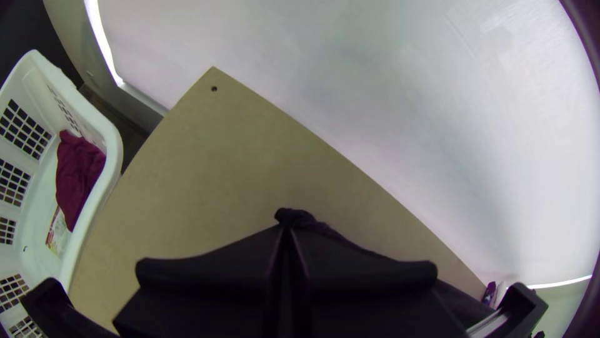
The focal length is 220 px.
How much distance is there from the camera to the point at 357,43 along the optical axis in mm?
171

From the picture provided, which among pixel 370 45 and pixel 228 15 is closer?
pixel 370 45

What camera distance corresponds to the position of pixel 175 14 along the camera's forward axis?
21.5 cm

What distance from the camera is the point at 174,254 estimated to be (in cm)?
17.8

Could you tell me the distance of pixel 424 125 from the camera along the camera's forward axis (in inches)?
8.30

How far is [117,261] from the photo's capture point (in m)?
0.153

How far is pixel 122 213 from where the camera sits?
0.167 m

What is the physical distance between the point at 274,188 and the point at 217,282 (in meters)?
0.189

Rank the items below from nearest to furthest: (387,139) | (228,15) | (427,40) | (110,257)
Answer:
(427,40) → (110,257) → (228,15) → (387,139)

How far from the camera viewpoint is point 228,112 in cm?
22.7

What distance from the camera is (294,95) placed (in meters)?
0.277

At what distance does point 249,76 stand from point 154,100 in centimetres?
43.3

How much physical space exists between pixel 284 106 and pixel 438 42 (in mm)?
226

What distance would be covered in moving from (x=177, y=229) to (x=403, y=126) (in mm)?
275

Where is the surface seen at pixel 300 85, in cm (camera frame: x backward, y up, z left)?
(-25.6, 11.0, -2.0)

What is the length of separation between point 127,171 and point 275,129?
170 millimetres

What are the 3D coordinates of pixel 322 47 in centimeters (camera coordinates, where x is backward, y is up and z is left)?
(-19.3, 12.9, -3.9)

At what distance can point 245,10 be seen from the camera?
0.184m

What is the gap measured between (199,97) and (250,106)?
0.195 feet

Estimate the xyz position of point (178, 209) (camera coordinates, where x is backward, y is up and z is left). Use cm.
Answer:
(-18.9, -3.5, 10.3)

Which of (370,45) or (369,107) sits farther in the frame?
(369,107)

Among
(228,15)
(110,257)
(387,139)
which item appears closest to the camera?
(110,257)
